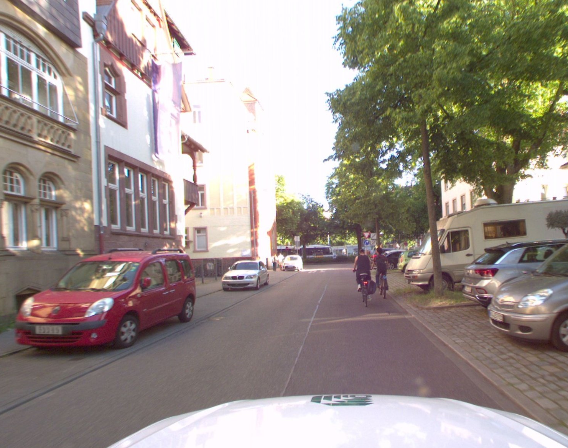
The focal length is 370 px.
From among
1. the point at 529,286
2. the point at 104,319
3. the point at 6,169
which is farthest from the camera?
the point at 6,169

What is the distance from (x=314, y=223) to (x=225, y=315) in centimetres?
4517

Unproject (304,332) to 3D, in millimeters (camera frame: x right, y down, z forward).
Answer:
(442, 2177, 7434)

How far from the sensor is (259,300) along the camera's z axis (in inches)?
540

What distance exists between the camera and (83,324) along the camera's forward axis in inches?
267

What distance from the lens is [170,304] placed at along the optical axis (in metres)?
8.94

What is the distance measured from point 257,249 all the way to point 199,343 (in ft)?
92.5

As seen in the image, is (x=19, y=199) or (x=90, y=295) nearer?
(x=90, y=295)

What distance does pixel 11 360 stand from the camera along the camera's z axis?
6743mm

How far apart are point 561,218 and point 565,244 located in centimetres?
681

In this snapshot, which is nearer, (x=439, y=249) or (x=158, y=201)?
(x=439, y=249)

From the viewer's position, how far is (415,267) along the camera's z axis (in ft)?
39.0

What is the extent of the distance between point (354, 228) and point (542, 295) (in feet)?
173

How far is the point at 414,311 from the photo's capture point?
925 cm

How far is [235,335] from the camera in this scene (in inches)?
299

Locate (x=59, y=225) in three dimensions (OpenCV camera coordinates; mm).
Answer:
(-6235, 87, 11579)

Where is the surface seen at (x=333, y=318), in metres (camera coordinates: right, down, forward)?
(1.23, 2.27, 8.84)

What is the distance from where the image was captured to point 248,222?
35813 mm

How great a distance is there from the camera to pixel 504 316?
519 cm

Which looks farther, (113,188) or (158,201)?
(158,201)

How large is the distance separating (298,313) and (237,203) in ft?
88.5

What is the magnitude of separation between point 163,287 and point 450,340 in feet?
20.3

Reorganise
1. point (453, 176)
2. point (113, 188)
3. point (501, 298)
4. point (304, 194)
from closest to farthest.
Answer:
1. point (501, 298)
2. point (453, 176)
3. point (113, 188)
4. point (304, 194)
